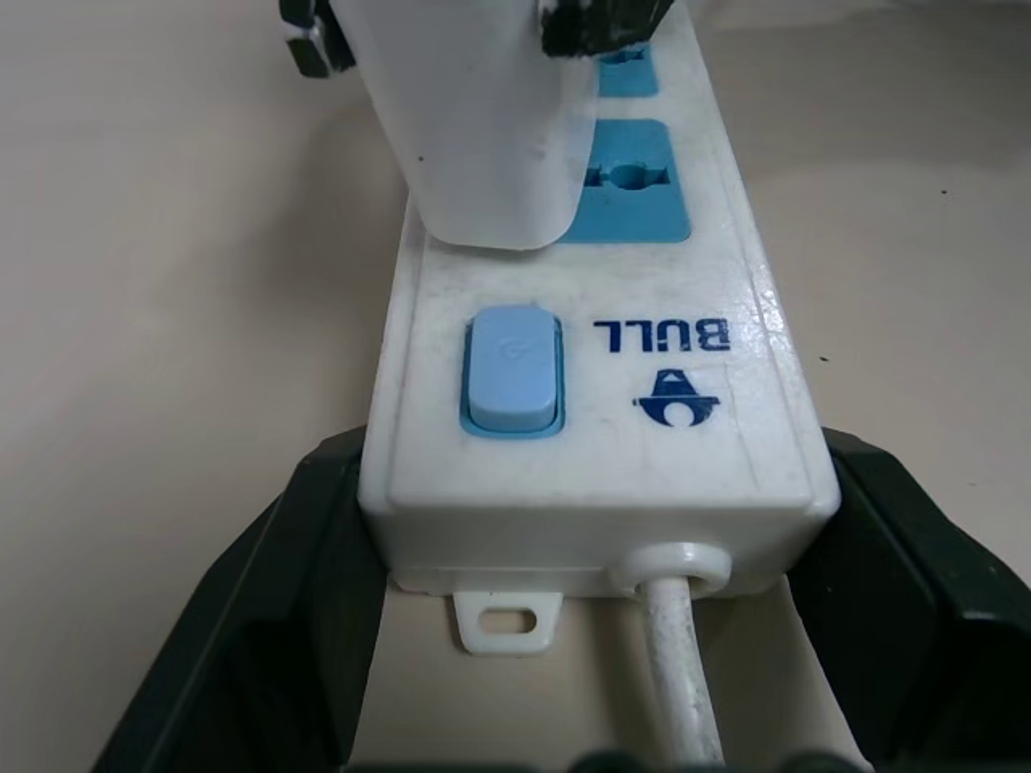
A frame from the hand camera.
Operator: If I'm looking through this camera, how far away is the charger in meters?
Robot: 0.072 m
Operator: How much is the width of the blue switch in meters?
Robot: 0.013 m
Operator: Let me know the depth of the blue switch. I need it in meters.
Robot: 0.081 m
